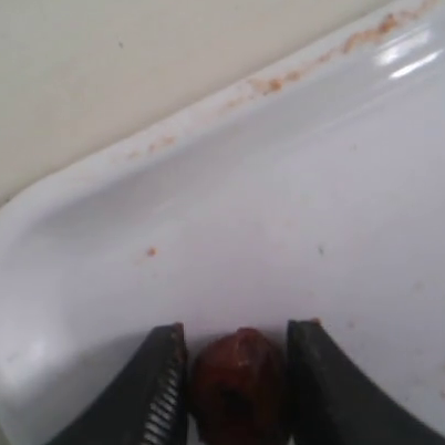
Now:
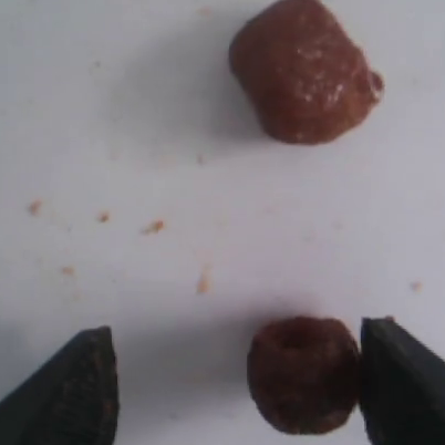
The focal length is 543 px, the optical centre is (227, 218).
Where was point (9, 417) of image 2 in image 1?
on the gripper
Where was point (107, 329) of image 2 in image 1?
on the gripper
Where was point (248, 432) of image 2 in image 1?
out of view
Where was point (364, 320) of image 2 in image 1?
on the gripper
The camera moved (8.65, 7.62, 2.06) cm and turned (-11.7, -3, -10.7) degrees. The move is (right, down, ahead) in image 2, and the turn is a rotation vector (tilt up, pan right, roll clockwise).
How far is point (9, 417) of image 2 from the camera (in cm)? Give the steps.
Match in image 1: it moves with the camera, so can't triangulate
Estimated depth ≈ 8.2 cm
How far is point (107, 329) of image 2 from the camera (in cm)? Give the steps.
Match in image 1: it moves with the camera, so can't triangulate
Estimated depth ≈ 11.7 cm
